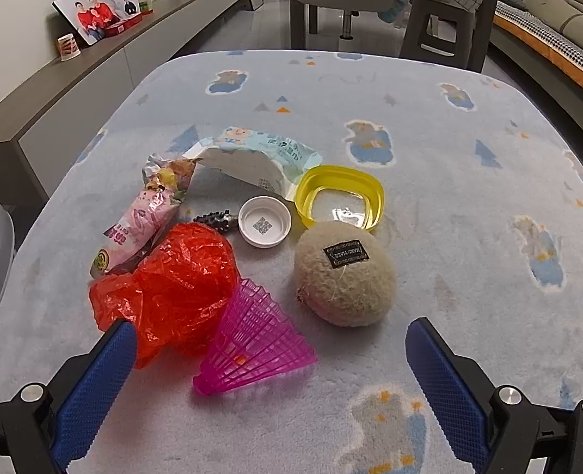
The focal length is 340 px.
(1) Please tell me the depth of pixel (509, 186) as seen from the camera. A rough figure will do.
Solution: 0.31 metres.
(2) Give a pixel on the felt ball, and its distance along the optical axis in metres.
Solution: (343, 273), 0.19 metres
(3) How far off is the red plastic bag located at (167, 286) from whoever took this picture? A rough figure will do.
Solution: 0.17 metres.
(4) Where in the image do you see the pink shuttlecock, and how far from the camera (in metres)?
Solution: (253, 338), 0.17 metres
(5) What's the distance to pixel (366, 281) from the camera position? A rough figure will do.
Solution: 0.19 metres.
